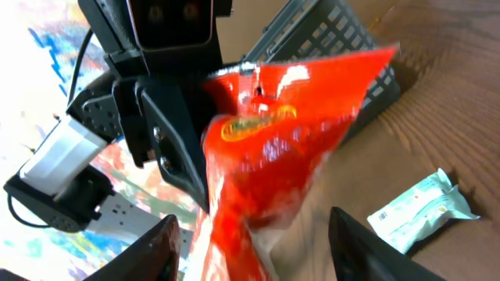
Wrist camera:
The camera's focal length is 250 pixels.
Operator: Compute the depth of the packet at (431, 203) in camera coordinates. Round it.
Robot: ~0.33 m
Operator: how far left-right is the packet at (431, 203) relative to the hand
Round it.
Robot: 0.24 m to the right
